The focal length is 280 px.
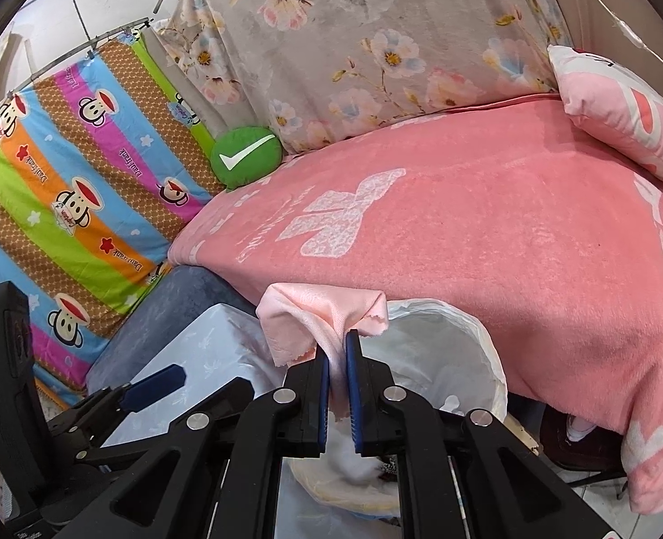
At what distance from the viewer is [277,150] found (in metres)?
1.221

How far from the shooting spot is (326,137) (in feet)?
3.595

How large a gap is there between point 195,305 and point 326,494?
0.778 m

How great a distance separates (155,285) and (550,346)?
1.328m

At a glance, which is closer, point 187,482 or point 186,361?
point 187,482

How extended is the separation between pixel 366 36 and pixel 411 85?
0.214 m

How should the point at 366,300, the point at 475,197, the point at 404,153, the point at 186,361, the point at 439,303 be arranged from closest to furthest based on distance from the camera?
the point at 366,300 → the point at 439,303 → the point at 475,197 → the point at 186,361 → the point at 404,153

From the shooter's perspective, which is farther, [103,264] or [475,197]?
[103,264]

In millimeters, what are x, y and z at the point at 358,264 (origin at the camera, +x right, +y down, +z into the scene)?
(38, -7, 400)

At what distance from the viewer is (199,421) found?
0.202ft

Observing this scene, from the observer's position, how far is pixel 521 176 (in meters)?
0.347

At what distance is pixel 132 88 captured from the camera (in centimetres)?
81.7

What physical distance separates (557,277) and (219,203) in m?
1.271

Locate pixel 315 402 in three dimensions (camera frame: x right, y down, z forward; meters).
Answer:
(-0.005, 0.040, 0.076)

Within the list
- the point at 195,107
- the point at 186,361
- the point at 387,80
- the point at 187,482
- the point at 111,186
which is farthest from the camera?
the point at 195,107

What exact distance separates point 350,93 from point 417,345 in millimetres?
866

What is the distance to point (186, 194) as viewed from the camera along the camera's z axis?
44.80 inches

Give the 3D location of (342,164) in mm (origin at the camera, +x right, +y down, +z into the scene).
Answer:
(30, -302, 763)

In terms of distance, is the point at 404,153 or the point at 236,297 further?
the point at 236,297

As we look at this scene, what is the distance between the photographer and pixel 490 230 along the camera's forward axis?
31.6 centimetres

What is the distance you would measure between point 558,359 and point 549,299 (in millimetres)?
74

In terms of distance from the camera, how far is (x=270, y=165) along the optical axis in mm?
1217

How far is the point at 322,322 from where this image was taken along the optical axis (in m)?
0.113
